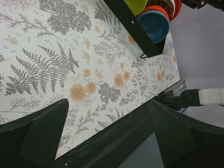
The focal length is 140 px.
**Question:** Would moving the gripper 0.78 m in its pointing direction leave it still before the blue bowl at (154, 26)?
1) No
2) Yes
**Answer:** 1

**Question:** What side-to-side motion aligns the claw with the blue bowl at (154, 26)?
1) right: 0.148 m
2) left: 0.148 m
**Answer:** 1

